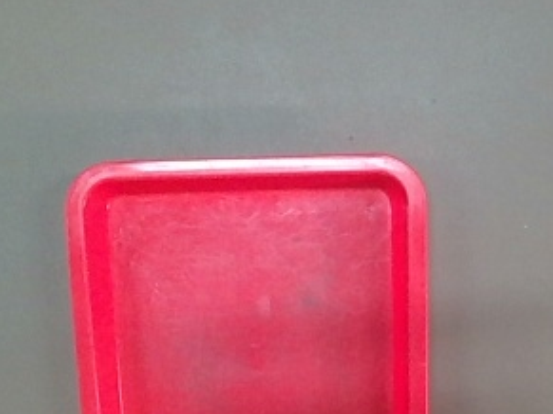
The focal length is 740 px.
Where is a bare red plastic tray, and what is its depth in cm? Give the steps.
Position in the image: (253, 291)
Opposite edges: (80, 375), (426, 366)
Apparent span = √((426 - 80)² + (375 - 366)²) = 346 px
True span ≈ 26.2 cm
Distance from the camera = focal length · true span / apparent span = 740 · 26.2 / 346 = 56.0 cm
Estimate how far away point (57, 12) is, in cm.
54.2
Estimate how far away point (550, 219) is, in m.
0.57
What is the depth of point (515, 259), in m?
0.57
